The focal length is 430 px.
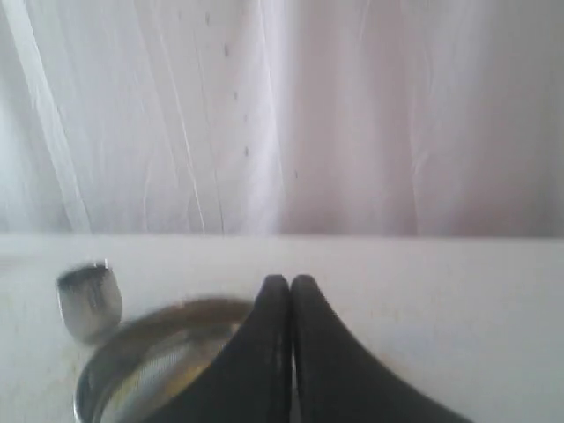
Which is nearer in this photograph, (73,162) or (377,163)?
(377,163)

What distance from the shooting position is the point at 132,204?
3.220ft

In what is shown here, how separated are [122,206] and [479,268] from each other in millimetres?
746

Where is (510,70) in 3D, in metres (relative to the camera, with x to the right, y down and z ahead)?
(0.351, -0.189, 0.670)

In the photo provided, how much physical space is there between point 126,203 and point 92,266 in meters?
0.412

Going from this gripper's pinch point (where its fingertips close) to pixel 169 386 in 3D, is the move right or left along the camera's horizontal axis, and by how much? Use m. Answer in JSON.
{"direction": "left", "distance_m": 0.113}

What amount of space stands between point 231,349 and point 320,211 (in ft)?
2.518

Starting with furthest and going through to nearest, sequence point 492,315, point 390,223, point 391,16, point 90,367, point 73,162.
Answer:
point 73,162 > point 390,223 > point 391,16 > point 492,315 > point 90,367

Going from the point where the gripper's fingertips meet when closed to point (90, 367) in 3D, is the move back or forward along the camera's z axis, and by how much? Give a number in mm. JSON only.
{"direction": "forward", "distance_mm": 285}

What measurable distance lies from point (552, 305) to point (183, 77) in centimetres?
68.9

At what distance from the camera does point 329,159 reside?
802mm

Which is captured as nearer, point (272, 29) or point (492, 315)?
point (492, 315)

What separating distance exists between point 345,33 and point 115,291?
0.529 meters

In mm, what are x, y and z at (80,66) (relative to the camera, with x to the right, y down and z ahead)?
(-405, -258, 887)

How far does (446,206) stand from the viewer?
2.536 ft

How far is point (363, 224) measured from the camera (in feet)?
2.716

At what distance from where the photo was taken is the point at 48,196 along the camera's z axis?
40.83 inches

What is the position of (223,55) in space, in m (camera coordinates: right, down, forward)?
(-0.104, -0.250, 0.790)

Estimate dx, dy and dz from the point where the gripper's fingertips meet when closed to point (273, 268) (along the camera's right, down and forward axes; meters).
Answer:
(-0.013, 0.085, 0.568)

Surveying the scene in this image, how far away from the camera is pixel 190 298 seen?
62.8 centimetres

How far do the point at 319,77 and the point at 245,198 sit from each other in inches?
11.14

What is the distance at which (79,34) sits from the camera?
85.7cm

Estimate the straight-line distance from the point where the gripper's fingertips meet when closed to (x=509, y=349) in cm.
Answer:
42.1

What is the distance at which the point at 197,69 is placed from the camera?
81.3 cm

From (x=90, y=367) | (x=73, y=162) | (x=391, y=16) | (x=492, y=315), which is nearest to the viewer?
(x=90, y=367)

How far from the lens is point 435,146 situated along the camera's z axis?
0.741m
